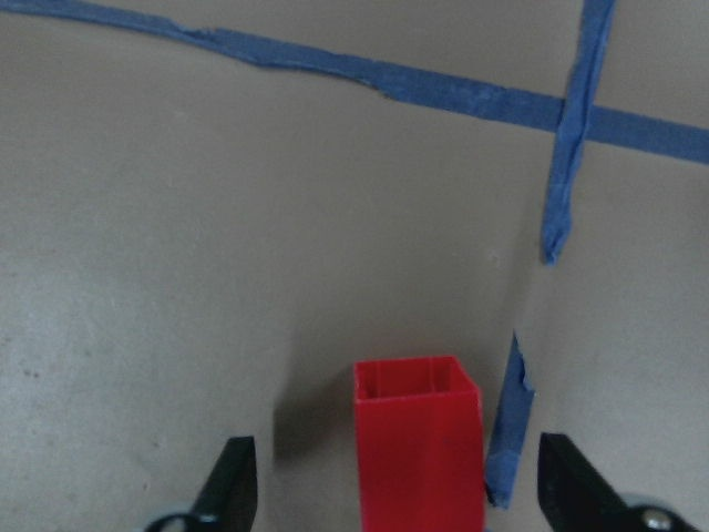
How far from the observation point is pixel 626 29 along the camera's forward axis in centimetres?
14.8

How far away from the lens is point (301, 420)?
0.516 feet

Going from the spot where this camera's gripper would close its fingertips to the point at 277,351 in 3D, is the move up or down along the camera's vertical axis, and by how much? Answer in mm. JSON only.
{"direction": "up", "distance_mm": 32}

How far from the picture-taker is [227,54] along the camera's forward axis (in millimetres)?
146

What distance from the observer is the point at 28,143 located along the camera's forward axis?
0.147 metres

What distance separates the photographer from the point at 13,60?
0.144 metres

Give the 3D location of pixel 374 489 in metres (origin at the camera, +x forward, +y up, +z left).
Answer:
(0.126, -0.054, -0.004)

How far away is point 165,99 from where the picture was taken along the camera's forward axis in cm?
14.7

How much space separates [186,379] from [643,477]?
146 mm

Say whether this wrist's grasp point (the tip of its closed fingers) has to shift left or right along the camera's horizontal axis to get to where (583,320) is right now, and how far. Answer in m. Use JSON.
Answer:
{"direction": "right", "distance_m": 0.057}

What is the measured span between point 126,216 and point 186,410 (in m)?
0.060

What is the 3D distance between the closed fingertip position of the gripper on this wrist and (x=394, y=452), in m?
0.037

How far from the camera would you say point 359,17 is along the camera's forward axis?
0.146 meters

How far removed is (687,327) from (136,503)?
17.8 centimetres

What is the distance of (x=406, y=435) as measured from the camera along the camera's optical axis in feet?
0.409

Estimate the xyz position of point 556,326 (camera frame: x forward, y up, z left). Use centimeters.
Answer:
(15.7, -1.8, -6.1)

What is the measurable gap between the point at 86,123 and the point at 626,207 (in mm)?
159

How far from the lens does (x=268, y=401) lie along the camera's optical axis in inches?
6.15

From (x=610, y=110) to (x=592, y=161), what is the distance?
0.016 m

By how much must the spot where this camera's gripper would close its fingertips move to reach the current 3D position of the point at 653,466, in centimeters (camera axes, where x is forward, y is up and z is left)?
(0.2, -0.6, -8.2)

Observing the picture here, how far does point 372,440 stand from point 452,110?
9.4 cm

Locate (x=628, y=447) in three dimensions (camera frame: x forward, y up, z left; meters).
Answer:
(0.161, -0.057, -0.085)
